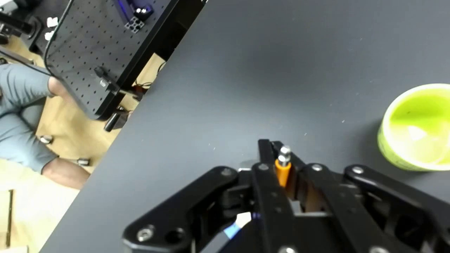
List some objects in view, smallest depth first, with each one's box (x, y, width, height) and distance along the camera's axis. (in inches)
1. lime green cup: [378, 84, 72, 87]; 13.0 in
2. black metal clamp: [94, 66, 49, 35]; 22.0 in
3. black perforated metal board: [47, 0, 131, 119]; 25.2 in

